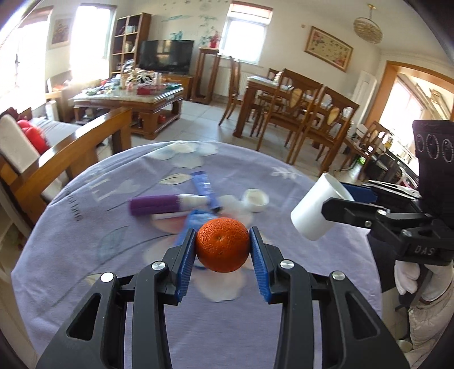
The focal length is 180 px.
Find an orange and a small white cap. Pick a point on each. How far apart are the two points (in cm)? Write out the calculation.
Orange: pixel (223, 245), depth: about 10.0 cm
Small white cap: pixel (256, 200), depth: about 26.1 cm
Difference in the image plane: about 5.3 cm
Depth difference = 26.1 - 10.0 = 16.1 cm
Distance = sqrt(difference in the image plane^2 + depth difference^2) = sqrt(5.3^2 + 16.1^2) = 16.9 cm
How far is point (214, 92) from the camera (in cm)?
307.4
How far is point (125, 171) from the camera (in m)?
0.254
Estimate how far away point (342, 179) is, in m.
2.061
